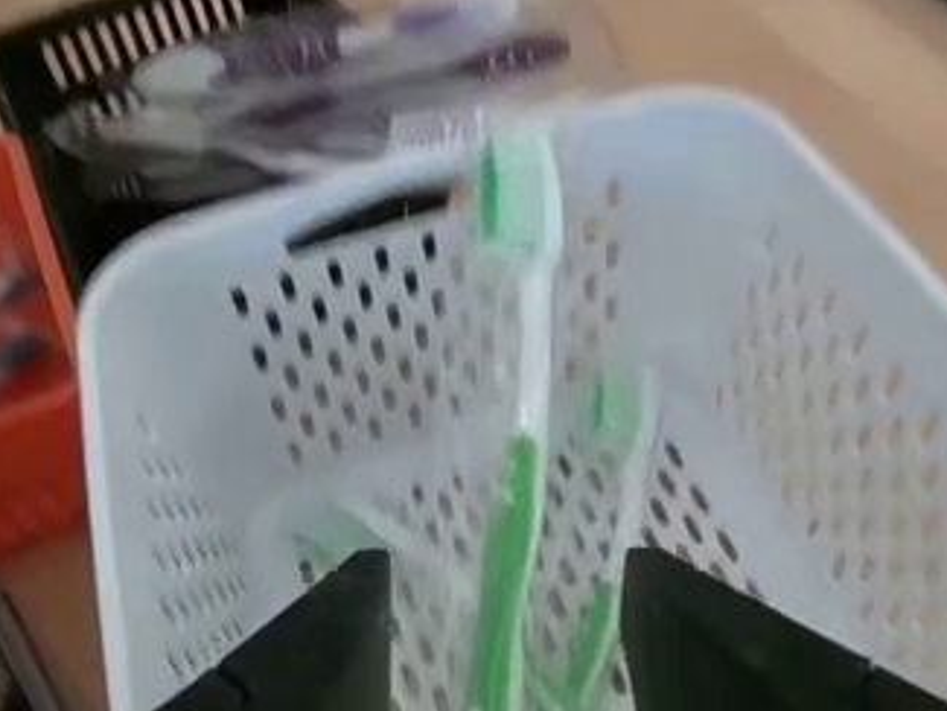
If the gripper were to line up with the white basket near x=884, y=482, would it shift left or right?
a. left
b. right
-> b
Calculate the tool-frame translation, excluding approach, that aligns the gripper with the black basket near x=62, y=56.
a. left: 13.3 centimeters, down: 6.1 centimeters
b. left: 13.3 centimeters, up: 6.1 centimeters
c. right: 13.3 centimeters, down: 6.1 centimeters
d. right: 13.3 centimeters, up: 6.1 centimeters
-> b
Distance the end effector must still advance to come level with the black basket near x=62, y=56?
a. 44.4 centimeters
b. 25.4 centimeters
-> b
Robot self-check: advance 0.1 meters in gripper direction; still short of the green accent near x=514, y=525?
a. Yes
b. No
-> b
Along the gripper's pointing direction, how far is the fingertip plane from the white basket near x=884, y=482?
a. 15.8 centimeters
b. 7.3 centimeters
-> b
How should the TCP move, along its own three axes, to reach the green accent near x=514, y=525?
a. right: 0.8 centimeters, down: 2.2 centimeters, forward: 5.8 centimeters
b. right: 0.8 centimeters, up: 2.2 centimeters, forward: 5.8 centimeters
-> a
